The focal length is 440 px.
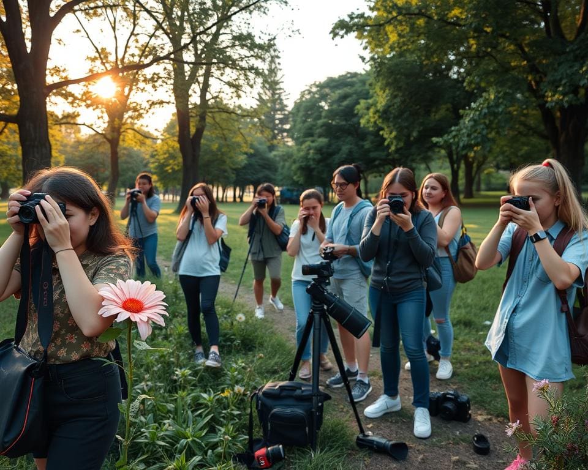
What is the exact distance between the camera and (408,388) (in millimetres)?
4375

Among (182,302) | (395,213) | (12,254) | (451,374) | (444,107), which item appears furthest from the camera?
(444,107)

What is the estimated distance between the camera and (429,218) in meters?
3.51

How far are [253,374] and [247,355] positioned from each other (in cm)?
65

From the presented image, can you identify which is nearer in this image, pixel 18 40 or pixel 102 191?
pixel 102 191

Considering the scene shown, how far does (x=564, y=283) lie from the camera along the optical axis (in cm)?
225

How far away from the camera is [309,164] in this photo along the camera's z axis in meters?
40.5

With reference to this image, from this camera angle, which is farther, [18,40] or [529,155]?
[529,155]

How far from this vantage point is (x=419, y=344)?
345 centimetres

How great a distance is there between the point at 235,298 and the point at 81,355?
532 centimetres

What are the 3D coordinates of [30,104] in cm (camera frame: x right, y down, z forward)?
(-458, -226, 755)

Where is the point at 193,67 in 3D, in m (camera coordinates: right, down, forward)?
(-2.72, -4.56, 11.80)

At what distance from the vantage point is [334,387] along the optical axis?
4289mm

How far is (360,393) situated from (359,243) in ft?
4.58

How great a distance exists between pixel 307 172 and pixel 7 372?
4091 centimetres

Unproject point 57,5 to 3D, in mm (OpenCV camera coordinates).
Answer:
(-5414, -5273, 9977)

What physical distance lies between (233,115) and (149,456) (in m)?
21.9

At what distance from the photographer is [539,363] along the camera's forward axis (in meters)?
2.36

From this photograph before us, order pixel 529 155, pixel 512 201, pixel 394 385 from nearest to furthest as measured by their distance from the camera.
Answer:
pixel 512 201
pixel 394 385
pixel 529 155

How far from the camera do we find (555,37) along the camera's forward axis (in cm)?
1147

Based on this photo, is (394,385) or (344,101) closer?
(394,385)

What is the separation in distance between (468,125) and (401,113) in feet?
24.8

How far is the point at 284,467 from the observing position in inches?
115
